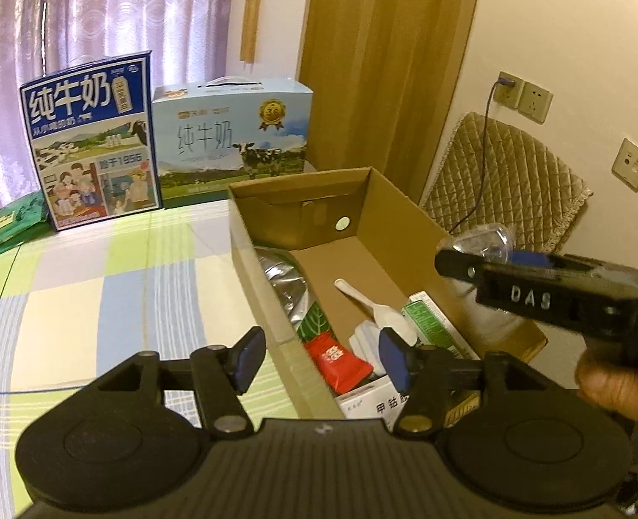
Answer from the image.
[request] From this vantage point, how far off is the point at (221, 23)?
[reply] 100.2 centimeters
[request] How far into the scene is the point at (262, 239), counting from the camera?
[reply] 44.0 centimeters
[request] Find the distance between the point at (189, 261) and the camera.
[reply] 43.8 centimeters
[request] Relative to the camera, is the point at (374, 128) farther off than the point at (206, 6)? Answer yes or no.
[reply] no
[request] which is deeper the point at (230, 188) or the point at (537, 184)
[reply] the point at (537, 184)
